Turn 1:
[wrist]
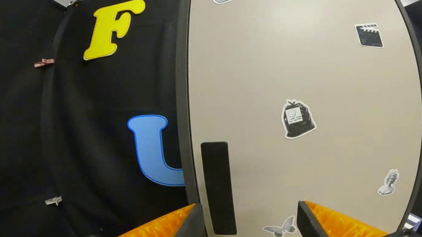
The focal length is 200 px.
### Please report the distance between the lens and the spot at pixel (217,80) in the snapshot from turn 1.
About 245 millimeters

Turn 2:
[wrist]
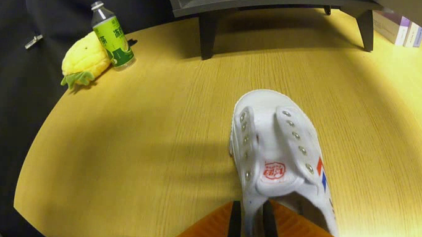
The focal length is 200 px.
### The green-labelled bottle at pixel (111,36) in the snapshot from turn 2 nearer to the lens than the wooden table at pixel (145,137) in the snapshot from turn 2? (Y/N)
N

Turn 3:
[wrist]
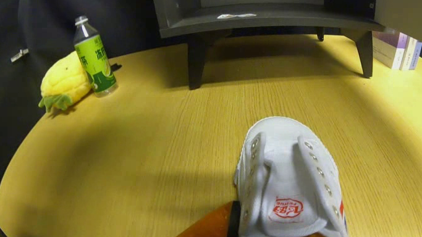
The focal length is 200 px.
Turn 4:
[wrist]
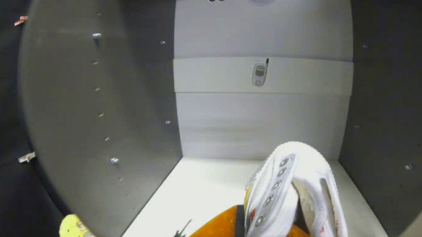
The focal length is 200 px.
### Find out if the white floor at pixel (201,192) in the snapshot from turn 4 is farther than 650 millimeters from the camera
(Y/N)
N

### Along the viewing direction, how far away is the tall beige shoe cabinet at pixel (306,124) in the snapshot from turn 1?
About 225 millimeters

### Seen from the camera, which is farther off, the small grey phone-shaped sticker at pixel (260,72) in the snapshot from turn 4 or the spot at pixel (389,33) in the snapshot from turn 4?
The small grey phone-shaped sticker at pixel (260,72) in the snapshot from turn 4

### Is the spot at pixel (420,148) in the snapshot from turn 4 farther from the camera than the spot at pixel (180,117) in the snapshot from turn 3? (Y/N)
N

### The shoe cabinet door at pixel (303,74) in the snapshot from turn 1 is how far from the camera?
About 224 millimeters

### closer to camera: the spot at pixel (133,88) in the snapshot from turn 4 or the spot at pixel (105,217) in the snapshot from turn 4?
The spot at pixel (105,217) in the snapshot from turn 4

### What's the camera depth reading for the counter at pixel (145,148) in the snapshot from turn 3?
About 263 millimeters

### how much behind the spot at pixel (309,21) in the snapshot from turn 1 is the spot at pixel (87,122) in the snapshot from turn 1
About 507 millimeters

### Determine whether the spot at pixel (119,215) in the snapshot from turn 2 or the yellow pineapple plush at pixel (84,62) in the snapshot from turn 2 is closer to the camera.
The spot at pixel (119,215) in the snapshot from turn 2

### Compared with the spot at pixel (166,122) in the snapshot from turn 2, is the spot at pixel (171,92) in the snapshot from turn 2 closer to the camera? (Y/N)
N

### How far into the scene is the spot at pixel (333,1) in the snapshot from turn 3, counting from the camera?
About 349 millimeters

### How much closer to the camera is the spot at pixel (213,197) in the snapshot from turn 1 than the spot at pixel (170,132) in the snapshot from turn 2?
41 millimeters

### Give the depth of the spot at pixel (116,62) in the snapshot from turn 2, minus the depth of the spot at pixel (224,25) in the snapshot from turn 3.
189 millimeters

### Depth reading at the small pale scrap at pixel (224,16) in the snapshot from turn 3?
About 275 millimeters

